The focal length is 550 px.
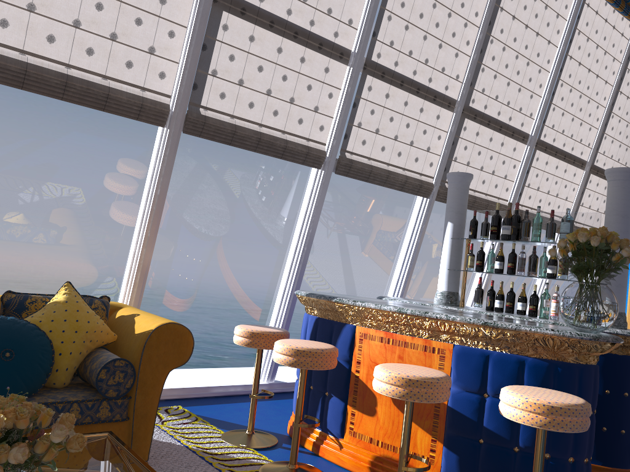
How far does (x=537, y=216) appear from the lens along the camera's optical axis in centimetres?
406

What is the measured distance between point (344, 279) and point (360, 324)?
23.9 m

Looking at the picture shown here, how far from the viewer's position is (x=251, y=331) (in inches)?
145

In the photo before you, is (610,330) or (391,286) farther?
(391,286)

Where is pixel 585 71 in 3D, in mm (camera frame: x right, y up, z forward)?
(3361, 2215, 7094)

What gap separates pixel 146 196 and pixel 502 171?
4.33m

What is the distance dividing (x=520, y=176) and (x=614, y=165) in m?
2.41

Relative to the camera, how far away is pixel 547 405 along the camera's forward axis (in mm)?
2331

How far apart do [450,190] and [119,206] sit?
2127 centimetres

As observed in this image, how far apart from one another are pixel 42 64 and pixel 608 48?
689 cm

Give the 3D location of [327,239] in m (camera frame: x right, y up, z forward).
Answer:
(0.04, 0.09, 27.05)

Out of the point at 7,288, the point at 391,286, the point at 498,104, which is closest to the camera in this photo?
the point at 498,104

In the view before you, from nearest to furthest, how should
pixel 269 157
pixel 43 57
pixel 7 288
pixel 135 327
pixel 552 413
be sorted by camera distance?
pixel 552 413, pixel 135 327, pixel 43 57, pixel 7 288, pixel 269 157

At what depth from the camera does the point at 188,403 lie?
4590 mm

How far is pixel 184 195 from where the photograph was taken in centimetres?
2457

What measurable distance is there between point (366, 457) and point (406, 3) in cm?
397

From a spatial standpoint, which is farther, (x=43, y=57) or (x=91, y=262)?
(x=91, y=262)

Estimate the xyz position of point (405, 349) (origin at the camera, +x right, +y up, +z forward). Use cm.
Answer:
(47, -65, 329)

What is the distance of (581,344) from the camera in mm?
2787

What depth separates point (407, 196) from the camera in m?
28.5

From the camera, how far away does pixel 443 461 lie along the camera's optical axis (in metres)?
3.06

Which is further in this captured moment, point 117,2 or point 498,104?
point 498,104

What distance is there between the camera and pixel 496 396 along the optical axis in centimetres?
295
